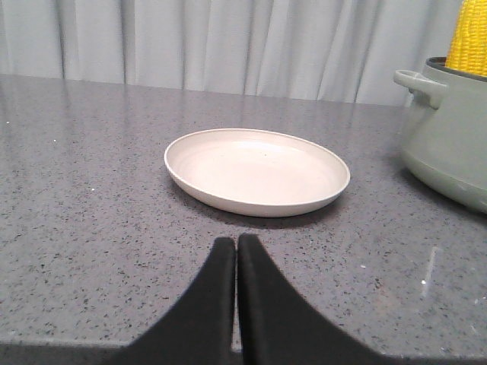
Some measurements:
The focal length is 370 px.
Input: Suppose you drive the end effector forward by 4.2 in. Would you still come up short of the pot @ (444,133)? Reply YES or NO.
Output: YES
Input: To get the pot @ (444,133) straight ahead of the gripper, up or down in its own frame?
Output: down
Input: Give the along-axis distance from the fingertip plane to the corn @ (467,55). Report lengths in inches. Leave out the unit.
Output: 12.2
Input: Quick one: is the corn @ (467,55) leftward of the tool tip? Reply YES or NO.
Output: NO
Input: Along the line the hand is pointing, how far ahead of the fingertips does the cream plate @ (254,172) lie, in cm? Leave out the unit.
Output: 29.3
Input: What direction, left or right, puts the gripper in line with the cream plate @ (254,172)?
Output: right
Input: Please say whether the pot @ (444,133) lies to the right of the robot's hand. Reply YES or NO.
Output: YES
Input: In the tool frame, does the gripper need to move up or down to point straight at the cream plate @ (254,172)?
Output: down
